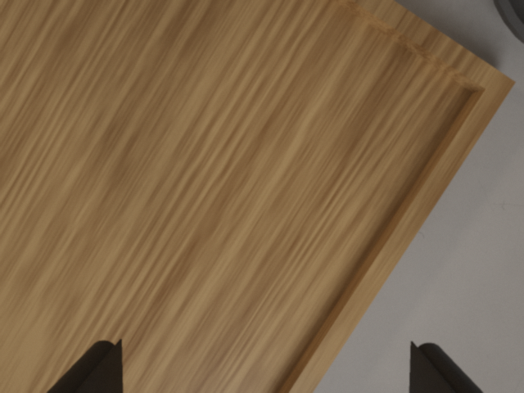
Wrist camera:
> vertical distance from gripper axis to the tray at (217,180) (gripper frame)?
0.053 m up
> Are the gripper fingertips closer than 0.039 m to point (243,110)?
no
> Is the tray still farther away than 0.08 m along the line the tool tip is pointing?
no
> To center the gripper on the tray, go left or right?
left
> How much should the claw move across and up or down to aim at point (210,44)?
0.020 m left, then 0.102 m up
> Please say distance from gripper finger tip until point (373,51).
0.115 m
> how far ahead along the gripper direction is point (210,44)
0.039 m
